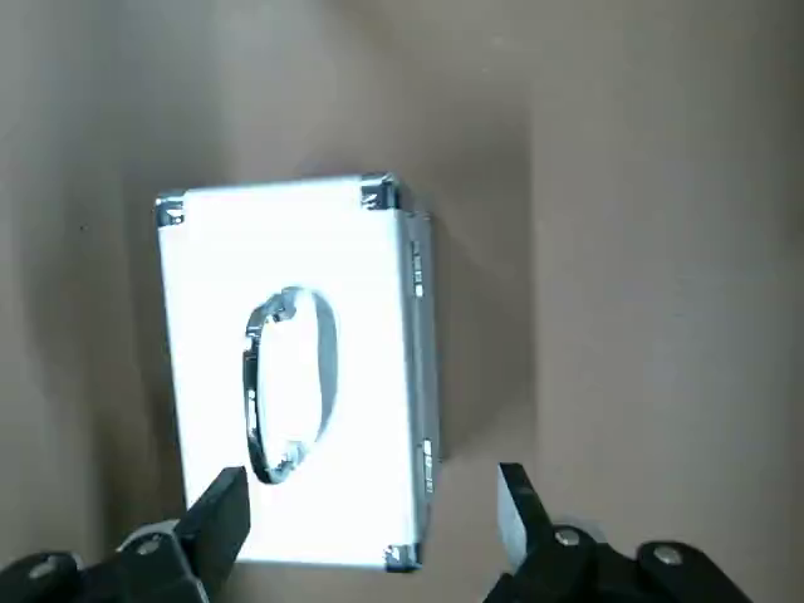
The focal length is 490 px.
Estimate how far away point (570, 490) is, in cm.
43.7
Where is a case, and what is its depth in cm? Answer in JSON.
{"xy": [297, 282], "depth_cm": 29.3}
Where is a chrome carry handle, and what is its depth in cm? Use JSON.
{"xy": [280, 307], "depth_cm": 28.6}
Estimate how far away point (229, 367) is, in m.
0.30
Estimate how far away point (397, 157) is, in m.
0.43
